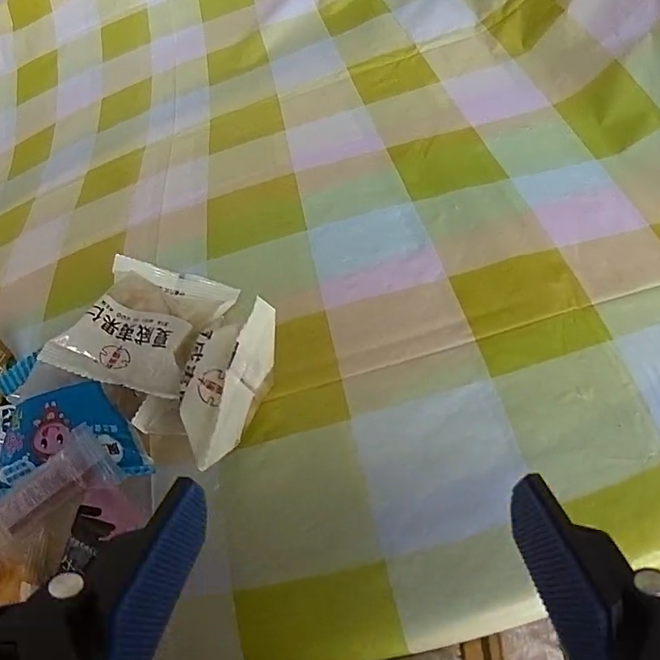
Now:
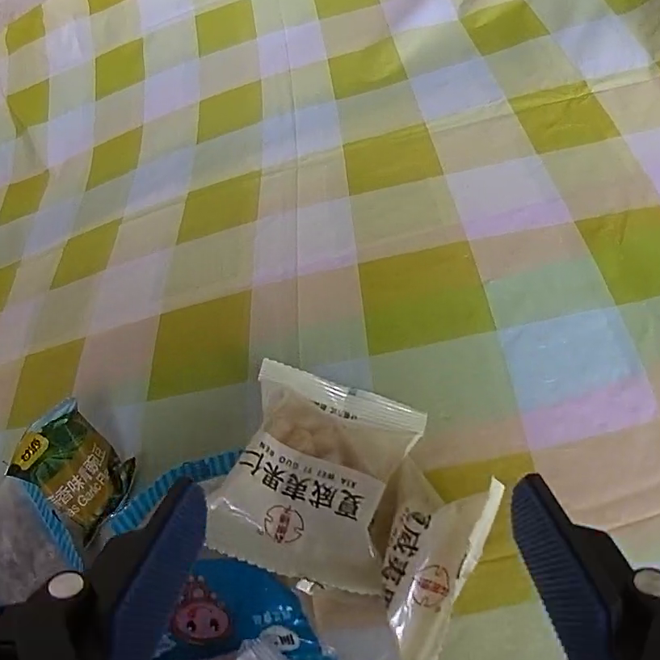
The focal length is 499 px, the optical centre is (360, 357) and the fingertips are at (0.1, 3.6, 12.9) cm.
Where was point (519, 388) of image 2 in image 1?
[320, 266]
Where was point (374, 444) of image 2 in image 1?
[193, 306]
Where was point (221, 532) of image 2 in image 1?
[64, 358]
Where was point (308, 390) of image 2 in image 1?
[148, 275]
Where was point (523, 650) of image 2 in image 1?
[320, 467]
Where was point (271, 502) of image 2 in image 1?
[106, 342]
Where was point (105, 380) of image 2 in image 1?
[13, 315]
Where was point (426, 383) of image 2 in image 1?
[248, 272]
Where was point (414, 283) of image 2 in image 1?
[248, 207]
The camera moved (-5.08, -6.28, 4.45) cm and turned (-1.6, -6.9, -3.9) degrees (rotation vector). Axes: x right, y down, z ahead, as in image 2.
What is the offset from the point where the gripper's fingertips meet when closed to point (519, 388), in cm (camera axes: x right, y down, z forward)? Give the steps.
Match in image 1: (320, 266)
Lens distortion: small
Corrected for the turn = (320, 266) rotated by (1.6, 6.9, 3.9) degrees = (387, 251)
Shift in y = 251 - 388 = -137 px
Pixels from centre = 251 - 357 = -106 px
Depth = (focal length * move down - pixels from centre * move ahead) / shift = (499 * (-6.28) - (-106) * 4.45) / (-137) = (-3133.72 - (-471.7)) / (-137) = -2662.02 / (-137) = 19.4 cm
Right of the camera: about 6.4 cm
Down from the camera: about 1.2 cm
Offset = (right, down, depth) - fingertips = (6.4, 1.2, 19.4) - (0.1, 3.6, 12.9) = (6.3, -2.4, 6.5) cm
If I closed now, would that point be between the fingertips? no
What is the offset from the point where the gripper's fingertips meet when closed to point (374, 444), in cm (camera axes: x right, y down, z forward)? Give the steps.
Match in image 1: (193, 306)
Lens distortion: small
Corrected for the turn = (193, 306) rotated by (1.6, 6.9, 3.9) degrees = (261, 285)
Shift in y = 285 - 444 = -159 px
Pixels from centre = 285 - 357 = -72 px
Depth = (focal length * move down - pixels from centre * move ahead) / shift = (499 * (-6.28) - (-72) * 4.45) / (-159) = (-3133.72 - (-320.4)) / (-159) = -2813.32 / (-159) = 17.7 cm
Right of the camera = (x - centre x) * depth / focal length = (374 - 360) * 17.7 / 499 = 0.5 cm
Down from the camera = (y - centre y) * depth / focal length = (444 - 357) * 17.7 / 499 = 3.1 cm
Offset = (right, down, depth) - fingertips = (0.5, 3.1, 17.7) - (0.1, 3.6, 12.9) = (0.4, -0.5, 4.8) cm
If I closed now, would that point be between the fingertips? no
